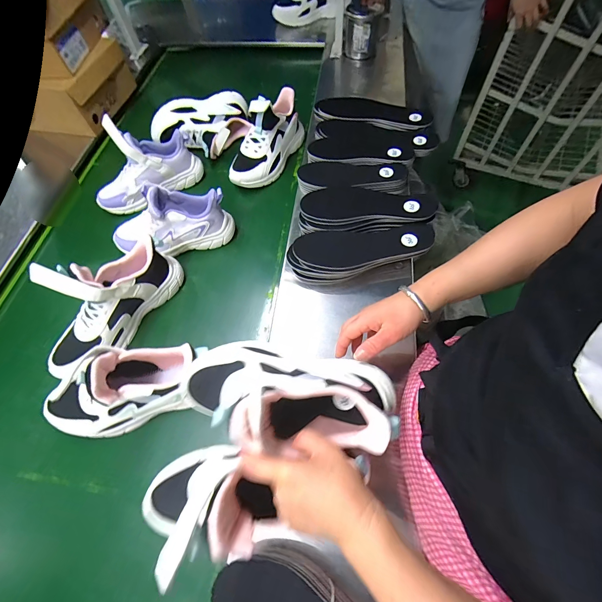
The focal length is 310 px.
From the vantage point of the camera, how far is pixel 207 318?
1.785ft

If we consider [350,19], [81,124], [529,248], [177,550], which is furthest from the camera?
[350,19]

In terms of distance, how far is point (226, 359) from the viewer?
38.4 cm

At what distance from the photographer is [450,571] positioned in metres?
0.33

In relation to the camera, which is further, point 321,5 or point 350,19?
point 321,5

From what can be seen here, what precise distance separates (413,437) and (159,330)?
446mm

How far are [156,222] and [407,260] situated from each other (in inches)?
18.80

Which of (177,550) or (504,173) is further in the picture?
(504,173)

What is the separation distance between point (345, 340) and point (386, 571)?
0.728 feet

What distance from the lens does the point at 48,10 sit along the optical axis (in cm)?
62.4

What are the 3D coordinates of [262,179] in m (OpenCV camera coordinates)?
(-0.088, -0.274, 0.691)

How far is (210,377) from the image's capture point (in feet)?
1.25

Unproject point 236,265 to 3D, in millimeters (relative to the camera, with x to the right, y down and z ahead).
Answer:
(-131, -72, 619)

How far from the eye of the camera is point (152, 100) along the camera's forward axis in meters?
1.01

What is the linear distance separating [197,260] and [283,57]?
881 mm

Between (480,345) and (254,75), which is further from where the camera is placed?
(254,75)

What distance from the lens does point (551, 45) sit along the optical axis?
3.762 feet

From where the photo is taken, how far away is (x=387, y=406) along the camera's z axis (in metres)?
0.34

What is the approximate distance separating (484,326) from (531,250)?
110 mm

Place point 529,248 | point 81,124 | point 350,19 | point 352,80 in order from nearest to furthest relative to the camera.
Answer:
point 529,248, point 81,124, point 350,19, point 352,80

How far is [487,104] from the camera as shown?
4.881 feet

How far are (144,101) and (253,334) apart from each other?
0.95 metres

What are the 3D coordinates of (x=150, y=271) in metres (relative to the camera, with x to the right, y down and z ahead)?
(-0.260, -0.051, 0.527)
